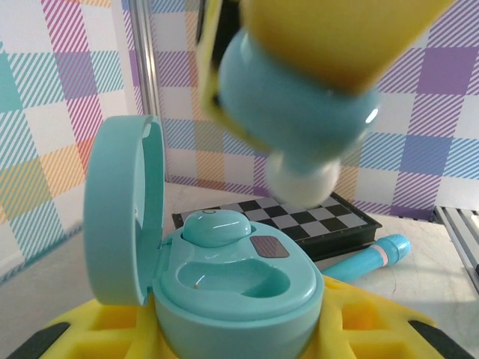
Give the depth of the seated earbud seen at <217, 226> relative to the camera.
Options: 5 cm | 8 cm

8 cm

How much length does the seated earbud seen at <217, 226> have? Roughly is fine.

2 cm

